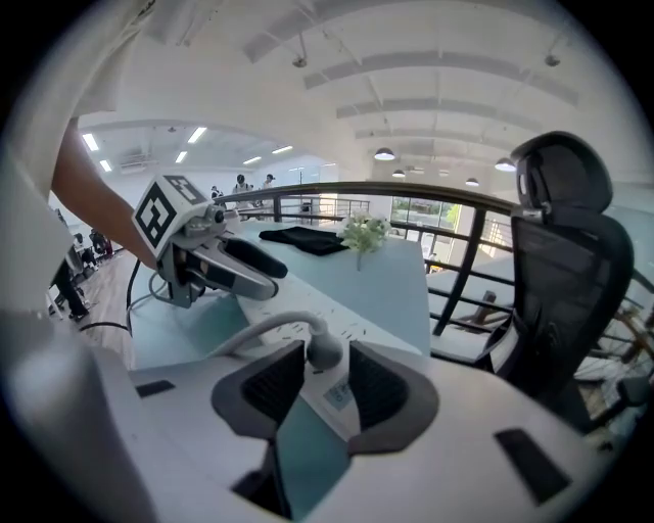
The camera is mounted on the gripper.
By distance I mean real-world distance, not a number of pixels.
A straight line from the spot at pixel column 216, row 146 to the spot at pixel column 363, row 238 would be 6794 millimeters long.
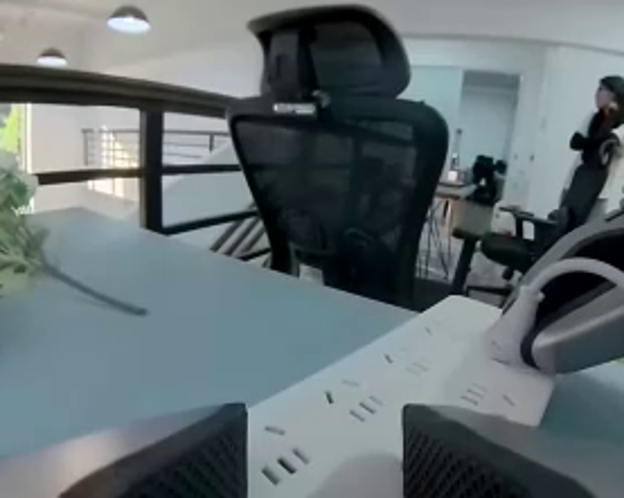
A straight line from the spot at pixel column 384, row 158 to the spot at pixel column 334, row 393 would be 535 millimeters long.
